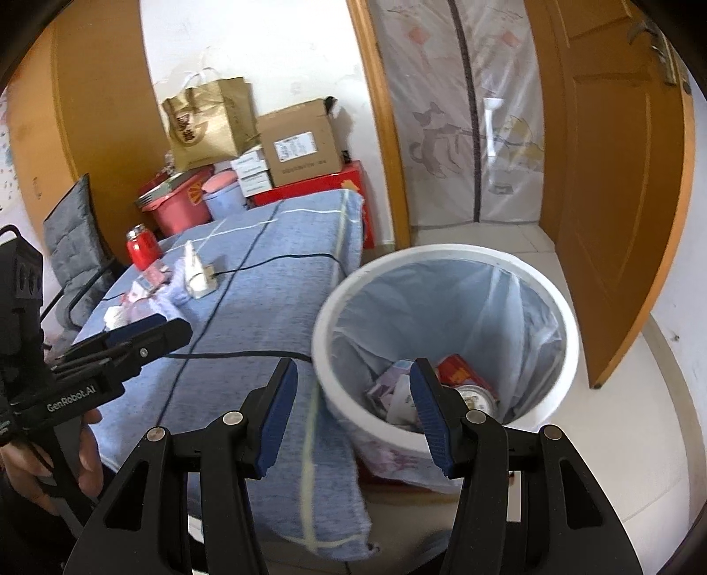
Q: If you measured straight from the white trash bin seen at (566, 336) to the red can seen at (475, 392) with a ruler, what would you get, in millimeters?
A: 93 millimeters
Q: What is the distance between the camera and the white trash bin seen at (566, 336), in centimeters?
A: 17.3 centimeters
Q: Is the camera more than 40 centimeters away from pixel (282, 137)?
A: Yep
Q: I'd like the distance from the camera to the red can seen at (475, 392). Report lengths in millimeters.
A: 185 millimeters
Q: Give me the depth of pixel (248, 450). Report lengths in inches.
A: 2.6 inches
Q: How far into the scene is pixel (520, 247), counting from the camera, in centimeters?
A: 111.9 centimeters
